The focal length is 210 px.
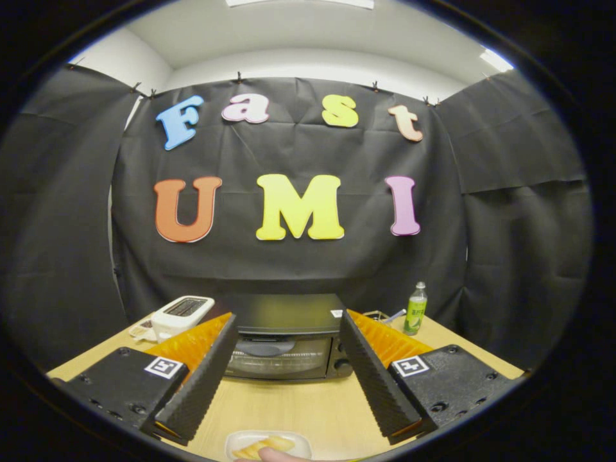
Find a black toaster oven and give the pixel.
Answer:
(285, 344)

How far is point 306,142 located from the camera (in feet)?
2.92

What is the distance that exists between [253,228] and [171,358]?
2.383ft

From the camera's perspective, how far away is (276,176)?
0.84 meters

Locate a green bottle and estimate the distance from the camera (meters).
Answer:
(416, 308), 0.535 meters

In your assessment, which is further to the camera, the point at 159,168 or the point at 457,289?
the point at 457,289

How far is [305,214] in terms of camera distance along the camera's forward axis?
32.33 inches

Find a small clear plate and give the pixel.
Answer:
(299, 443)

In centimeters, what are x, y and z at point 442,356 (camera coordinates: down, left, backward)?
(6.4, -6.4, -6.3)

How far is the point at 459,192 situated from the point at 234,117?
4.161ft

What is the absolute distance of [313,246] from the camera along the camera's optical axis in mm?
794

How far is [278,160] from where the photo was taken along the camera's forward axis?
2.802 feet

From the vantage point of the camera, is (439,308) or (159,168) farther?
(439,308)

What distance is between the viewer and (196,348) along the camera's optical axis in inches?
3.25

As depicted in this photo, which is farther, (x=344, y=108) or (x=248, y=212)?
(x=344, y=108)

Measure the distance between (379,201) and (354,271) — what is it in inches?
14.08

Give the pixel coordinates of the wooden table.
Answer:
(285, 403)

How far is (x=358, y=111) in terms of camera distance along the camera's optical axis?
97.1 centimetres

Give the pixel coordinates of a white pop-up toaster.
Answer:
(181,314)

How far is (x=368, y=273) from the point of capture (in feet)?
2.65

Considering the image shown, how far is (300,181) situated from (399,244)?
52.1 centimetres

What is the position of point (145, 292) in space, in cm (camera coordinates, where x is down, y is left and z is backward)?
(29.9, 69.7, -66.9)
